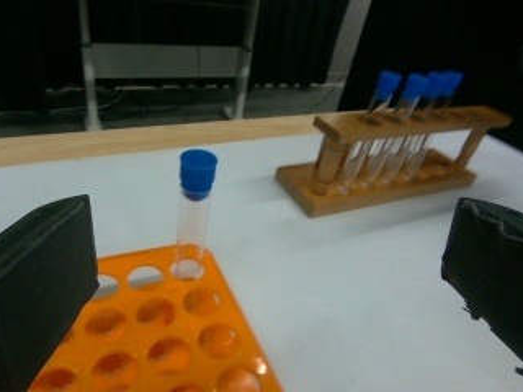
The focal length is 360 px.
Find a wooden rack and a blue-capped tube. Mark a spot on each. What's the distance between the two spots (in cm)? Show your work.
Wooden rack: at (443, 175), depth: about 40.4 cm
Blue-capped tube: at (198, 159), depth: about 15.6 cm
Difference in the image plane: about 25.4 cm
Depth difference = 40.4 - 15.6 = 24.8 cm
Distance = sqrt(difference in the image plane^2 + depth difference^2) = sqrt(25.4^2 + 24.8^2) = 35.5 cm
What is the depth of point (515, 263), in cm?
6.3
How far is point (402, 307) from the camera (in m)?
0.254
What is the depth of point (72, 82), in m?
2.006
